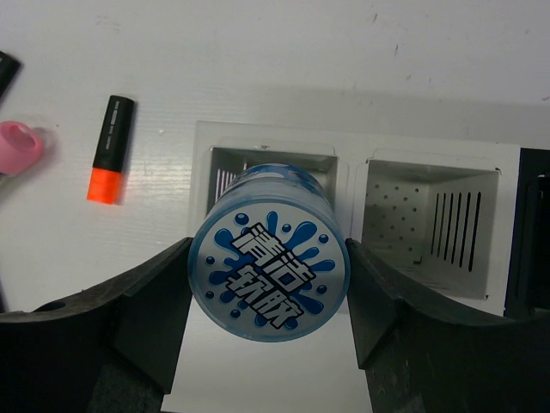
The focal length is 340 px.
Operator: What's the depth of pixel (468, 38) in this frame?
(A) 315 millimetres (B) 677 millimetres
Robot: A
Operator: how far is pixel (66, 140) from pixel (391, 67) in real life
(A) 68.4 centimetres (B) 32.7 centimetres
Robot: B
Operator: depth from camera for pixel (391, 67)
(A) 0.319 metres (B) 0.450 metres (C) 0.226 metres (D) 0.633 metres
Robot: A
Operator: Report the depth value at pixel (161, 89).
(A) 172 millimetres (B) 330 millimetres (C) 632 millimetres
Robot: B
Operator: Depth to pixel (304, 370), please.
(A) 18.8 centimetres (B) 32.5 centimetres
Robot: B
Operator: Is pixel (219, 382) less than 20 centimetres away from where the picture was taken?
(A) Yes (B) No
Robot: B
